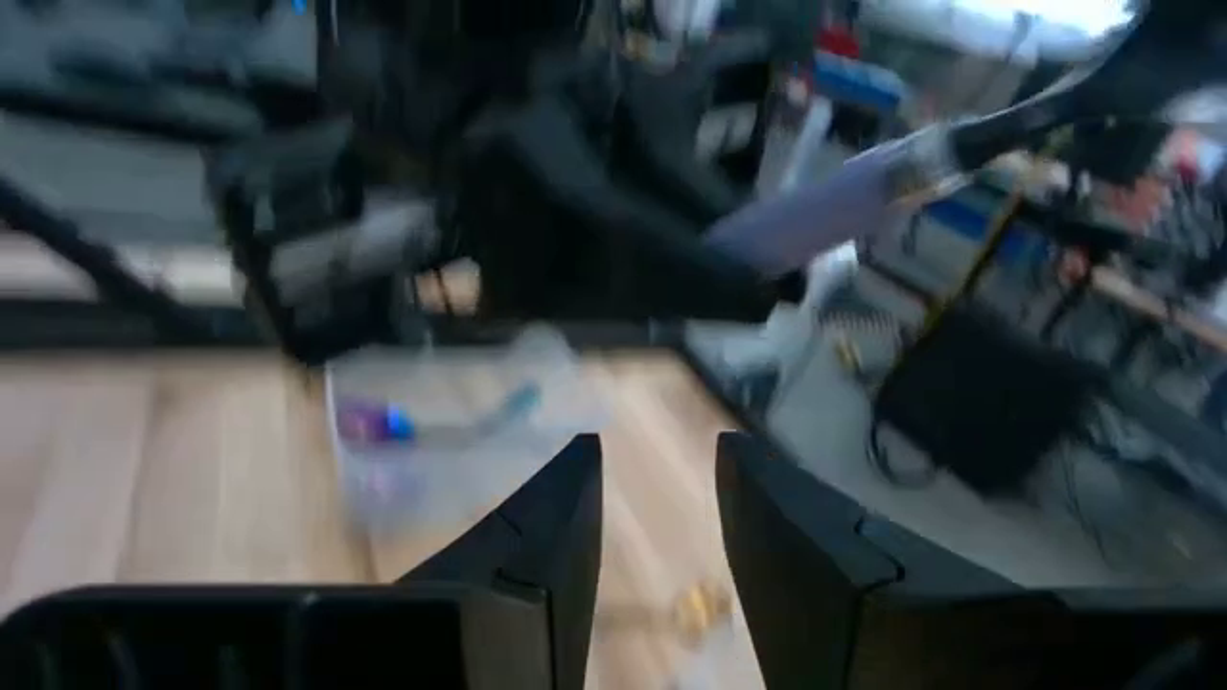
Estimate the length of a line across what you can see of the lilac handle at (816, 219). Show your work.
True size: about 1.5 cm
Opposite edges: (801, 185), (830, 247)
Size in pixels = sqrt((830 - 801)^2 + (247 - 185)^2) = 68 px
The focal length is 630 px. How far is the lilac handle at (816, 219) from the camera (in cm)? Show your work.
Depth = focal length * true size / size in pixels = 630 * 1.5 / 68 = 13.9 cm
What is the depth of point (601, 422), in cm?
60.9
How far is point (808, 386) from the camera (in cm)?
265.7
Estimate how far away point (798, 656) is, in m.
0.074
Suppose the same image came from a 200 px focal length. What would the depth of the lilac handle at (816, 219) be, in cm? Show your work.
Depth = focal length * true size / size in pixels = 200 * 1.5 / 68 = 4.4 cm
